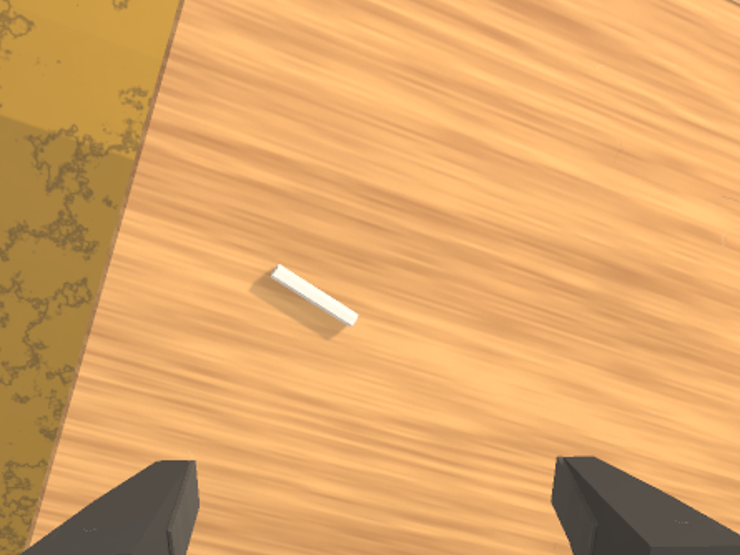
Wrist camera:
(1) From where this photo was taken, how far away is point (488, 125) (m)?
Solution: 0.266m.
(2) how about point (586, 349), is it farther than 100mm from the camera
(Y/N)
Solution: Y.
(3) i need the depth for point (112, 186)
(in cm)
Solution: 111.4cm.
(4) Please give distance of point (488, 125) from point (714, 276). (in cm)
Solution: 11.8cm.
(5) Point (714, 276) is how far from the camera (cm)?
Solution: 29.5cm.
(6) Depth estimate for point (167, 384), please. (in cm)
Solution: 26.6cm.
